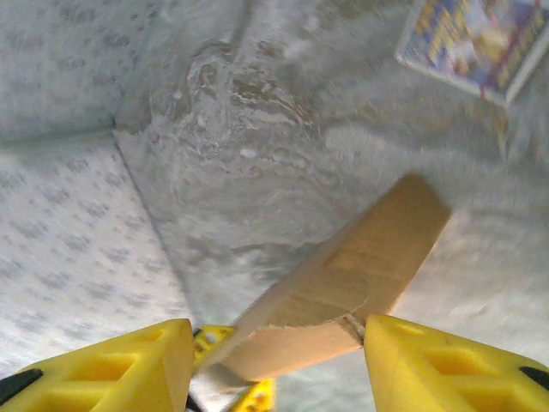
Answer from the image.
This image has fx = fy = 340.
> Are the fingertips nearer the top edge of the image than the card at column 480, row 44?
No.
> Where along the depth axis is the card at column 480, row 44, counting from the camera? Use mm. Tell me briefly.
Approximately 220 millimetres.
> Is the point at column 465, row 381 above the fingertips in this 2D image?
No.
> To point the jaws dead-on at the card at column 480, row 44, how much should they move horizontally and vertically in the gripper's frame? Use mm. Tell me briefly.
136 millimetres right and 75 millimetres up.
